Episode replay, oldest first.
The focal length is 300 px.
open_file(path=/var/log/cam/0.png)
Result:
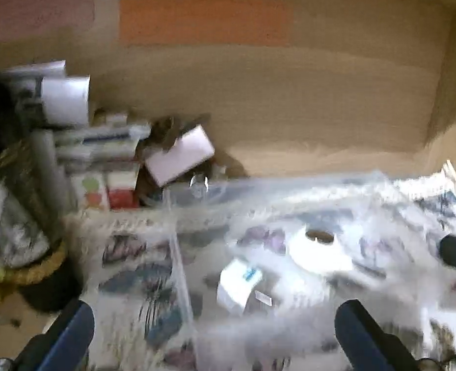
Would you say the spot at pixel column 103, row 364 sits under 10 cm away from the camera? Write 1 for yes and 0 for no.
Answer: 0
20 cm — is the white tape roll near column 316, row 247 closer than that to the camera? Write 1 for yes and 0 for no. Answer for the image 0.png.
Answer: 0
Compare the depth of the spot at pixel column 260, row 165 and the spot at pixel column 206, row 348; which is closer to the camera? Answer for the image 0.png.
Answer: the spot at pixel column 206, row 348
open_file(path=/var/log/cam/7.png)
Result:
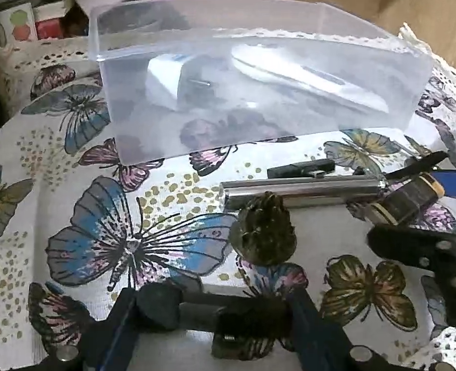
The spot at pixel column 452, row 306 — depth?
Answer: 8.5 cm
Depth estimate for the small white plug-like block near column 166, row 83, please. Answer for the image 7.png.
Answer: 14.5 cm
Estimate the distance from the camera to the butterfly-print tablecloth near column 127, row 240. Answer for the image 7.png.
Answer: 13.9 cm
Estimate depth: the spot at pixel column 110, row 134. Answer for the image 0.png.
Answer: 26.2 cm
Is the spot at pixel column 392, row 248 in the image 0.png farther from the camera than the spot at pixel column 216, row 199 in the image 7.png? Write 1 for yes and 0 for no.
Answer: 1
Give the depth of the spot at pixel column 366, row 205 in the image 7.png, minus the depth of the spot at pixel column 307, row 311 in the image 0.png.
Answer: -7.9 cm
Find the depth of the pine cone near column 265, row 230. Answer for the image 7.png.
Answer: 13.5 cm
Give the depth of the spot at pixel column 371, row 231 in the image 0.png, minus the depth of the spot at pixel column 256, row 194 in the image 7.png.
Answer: 20.2 cm
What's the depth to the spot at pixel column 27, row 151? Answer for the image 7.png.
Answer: 18.0 cm
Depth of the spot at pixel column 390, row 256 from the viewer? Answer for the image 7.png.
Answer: 13.5 cm
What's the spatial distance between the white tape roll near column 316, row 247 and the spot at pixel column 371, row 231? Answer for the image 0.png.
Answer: 13.0 cm
